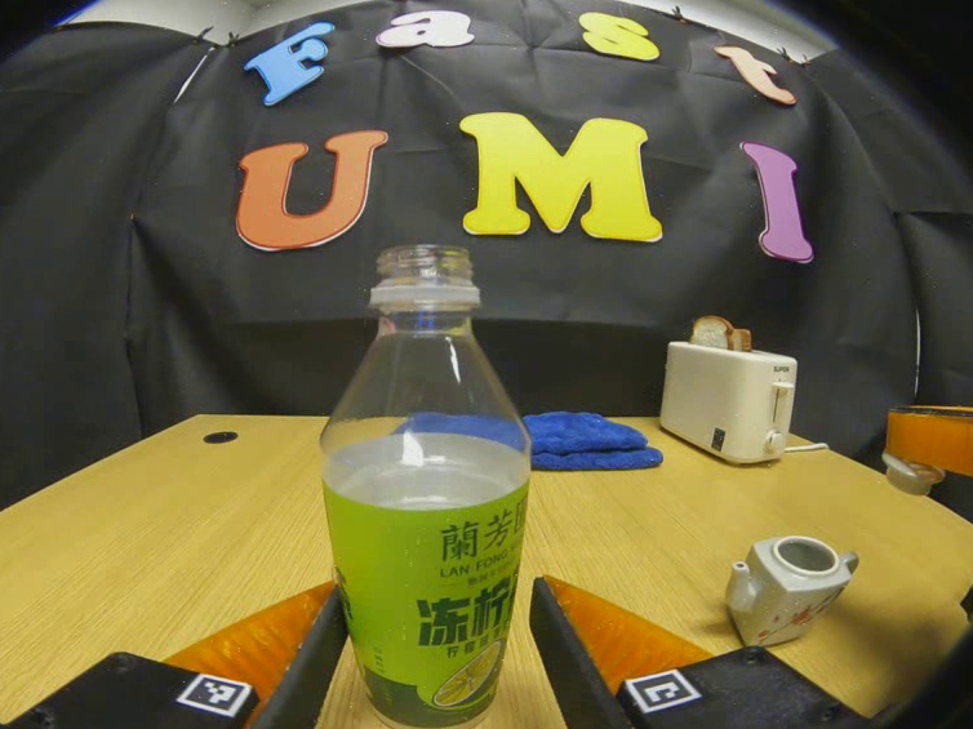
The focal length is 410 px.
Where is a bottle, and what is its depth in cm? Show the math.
Location: (421, 436)
Edges: (324, 496), (527, 484)
Apparent size = sqrt((527 - 324)^2 + (496 - 484)^2) = 203 px
Actual size: about 5.6 cm
Depth = focal length * actual size / apparent size = 410 * 5.6 / 203 = 11.3 cm
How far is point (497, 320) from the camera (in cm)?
59.2
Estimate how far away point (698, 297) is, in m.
0.562
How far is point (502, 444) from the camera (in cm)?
10.8
